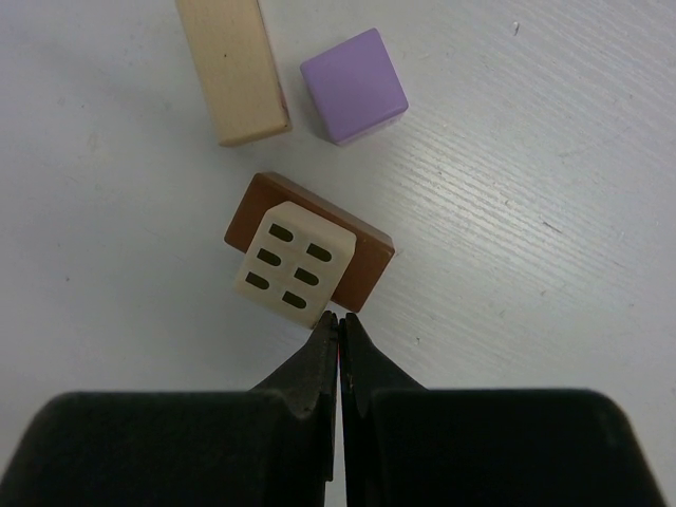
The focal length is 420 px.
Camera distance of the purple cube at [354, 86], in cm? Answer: roughly 14.3 centimetres
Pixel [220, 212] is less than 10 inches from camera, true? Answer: yes
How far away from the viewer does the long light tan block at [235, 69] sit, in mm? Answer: roughly 159 millimetres
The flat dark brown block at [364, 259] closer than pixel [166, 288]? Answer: yes
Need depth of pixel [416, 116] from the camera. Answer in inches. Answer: roughly 6.8 inches
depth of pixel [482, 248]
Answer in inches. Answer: roughly 7.1 inches
